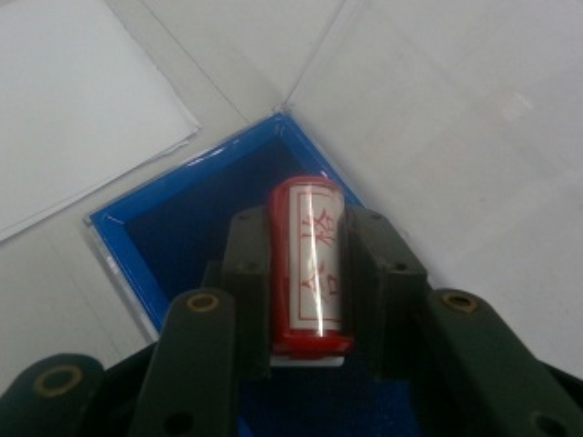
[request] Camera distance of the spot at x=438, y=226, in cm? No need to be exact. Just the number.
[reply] 17
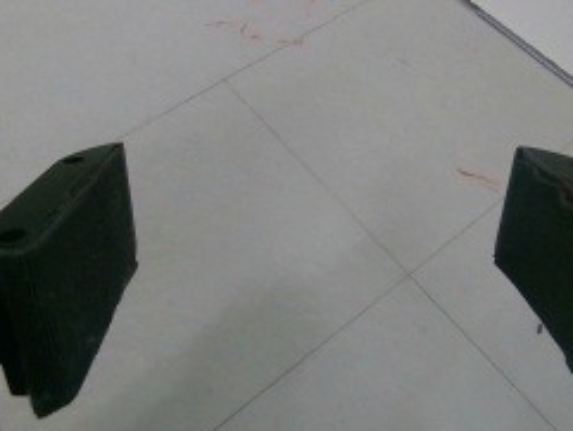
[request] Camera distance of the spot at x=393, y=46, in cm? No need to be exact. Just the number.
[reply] 19
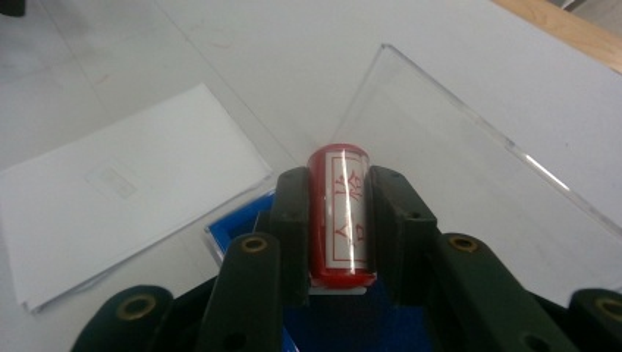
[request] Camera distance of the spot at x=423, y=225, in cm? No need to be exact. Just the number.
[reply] 7
